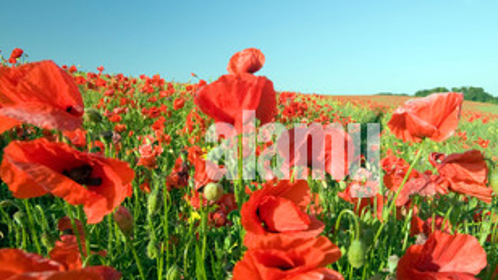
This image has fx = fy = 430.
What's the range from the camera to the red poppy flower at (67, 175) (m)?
approximately 0.254 m
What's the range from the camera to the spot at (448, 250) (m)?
approximately 0.267 m
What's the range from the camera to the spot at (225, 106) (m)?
approximately 0.267 m
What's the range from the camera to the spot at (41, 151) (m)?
approximately 0.233 m
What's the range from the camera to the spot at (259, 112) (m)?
approximately 0.277 m
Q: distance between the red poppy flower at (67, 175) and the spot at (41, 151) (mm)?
approximately 25 mm
